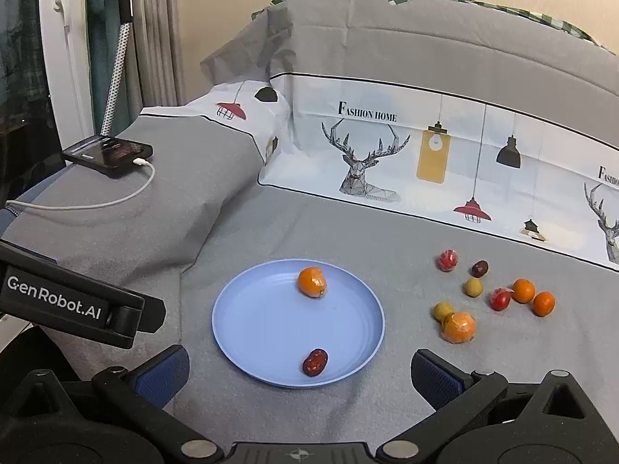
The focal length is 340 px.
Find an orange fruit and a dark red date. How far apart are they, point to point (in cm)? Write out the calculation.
Orange fruit: pixel (312, 282), depth ≈ 43.4 cm
Dark red date: pixel (315, 364), depth ≈ 34.9 cm
Gap across the image ≈ 8.3 cm
Depth gap = 43.4 − 34.9 = 8.5 cm
Distance = √(gap across the image² + depth gap²) = √(8.3² + 8.5²) = 11.9 cm
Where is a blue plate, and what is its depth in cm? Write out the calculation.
Pixel: (266, 325)
Edges: (212, 323), (384, 323)
Span in the image = 384 − 212 = 172 px
Actual span ≈ 19.8 cm
Distance from the camera = focal length × actual span / span in the image = 340 × 19.8 / 172 = 39.1 cm
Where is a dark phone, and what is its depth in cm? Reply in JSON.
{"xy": [111, 156], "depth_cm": 39.9}
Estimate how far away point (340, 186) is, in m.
0.690
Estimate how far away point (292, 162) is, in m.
0.739
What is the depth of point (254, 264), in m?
0.500
